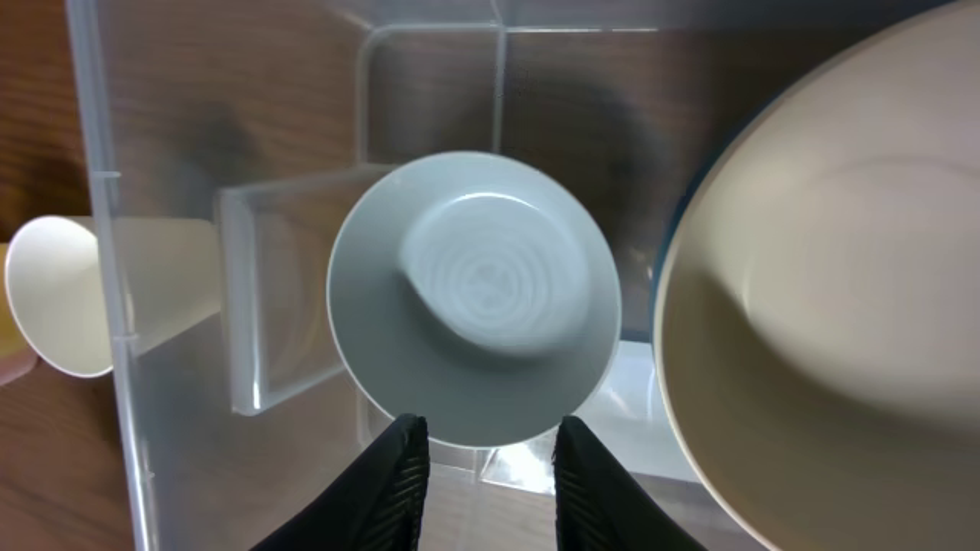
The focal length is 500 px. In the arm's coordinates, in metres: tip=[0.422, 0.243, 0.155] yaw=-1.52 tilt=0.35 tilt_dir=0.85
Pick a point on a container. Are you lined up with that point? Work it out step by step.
Container: pixel (261, 100)
Going straight down, the gripper lands at: (563, 296)
Error right in the image ≈ -0.172 m
Error up in the image ≈ 0.095 m
Image right, in the arm's axes = (cos(yaw), sin(yaw)) = (cos(-1.52), sin(-1.52)) = (0.051, -0.999)
Image up, in the arm's axes = (-sin(yaw), cos(yaw)) = (0.999, 0.051)
Move = error right * image right + error up * image up = -0.172 * (0.051, -0.999) + 0.095 * (0.999, 0.051) = (0.086, 0.177) m
New position = tip + move = (0.422, 0.243) + (0.086, 0.177) = (0.508, 0.420) m
Distance to move = sqrt(0.086^2 + 0.177^2) = 0.197 m
Lined up (within 0.02 m)? 0.197 >= 0.02, so no
